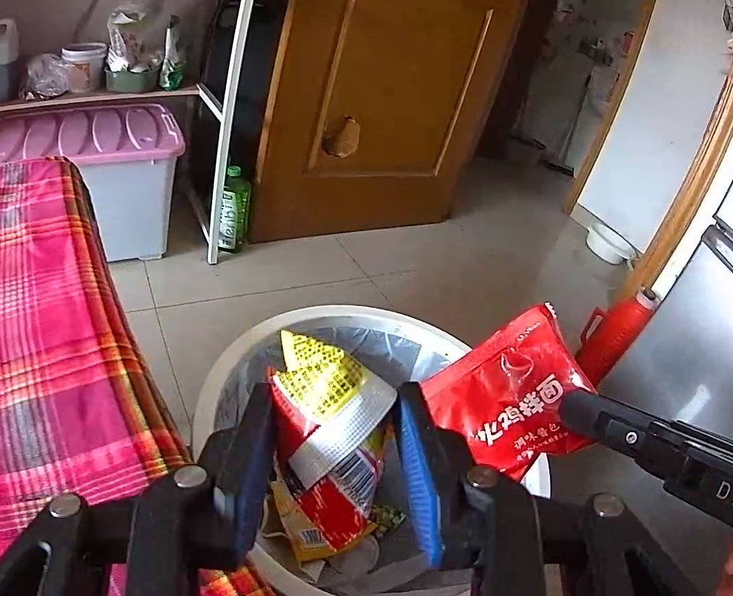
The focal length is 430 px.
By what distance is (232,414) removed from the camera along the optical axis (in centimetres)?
28.5

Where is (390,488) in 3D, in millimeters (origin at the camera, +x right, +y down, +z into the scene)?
(25, 182, 381)

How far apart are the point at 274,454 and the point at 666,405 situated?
628mm

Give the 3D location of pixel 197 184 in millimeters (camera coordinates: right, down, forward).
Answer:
(-510, -344, 1189)

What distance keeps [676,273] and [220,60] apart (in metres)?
1.330

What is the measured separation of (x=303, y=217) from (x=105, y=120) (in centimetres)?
63.3

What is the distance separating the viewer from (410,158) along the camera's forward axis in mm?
1319

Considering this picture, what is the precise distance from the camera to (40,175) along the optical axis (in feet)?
0.978

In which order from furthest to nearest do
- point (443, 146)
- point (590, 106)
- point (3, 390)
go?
point (590, 106) → point (443, 146) → point (3, 390)

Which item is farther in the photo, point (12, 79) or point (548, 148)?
point (548, 148)

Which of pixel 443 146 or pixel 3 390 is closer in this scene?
pixel 3 390

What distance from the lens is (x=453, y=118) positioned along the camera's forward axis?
1303 mm

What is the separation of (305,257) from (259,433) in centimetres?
113.8

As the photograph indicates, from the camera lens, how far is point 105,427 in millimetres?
165

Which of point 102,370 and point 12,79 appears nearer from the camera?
point 102,370

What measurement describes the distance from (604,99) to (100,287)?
375.6 centimetres

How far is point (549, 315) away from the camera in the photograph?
20.0 cm

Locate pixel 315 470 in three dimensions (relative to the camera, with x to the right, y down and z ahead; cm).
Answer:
(-1.2, 4.2, 9.8)

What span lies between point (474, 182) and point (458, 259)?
2.942 ft

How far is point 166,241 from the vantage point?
0.998 m

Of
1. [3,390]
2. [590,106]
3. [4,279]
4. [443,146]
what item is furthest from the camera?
[590,106]

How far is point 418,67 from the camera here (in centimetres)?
109.3

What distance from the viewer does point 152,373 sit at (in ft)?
2.527
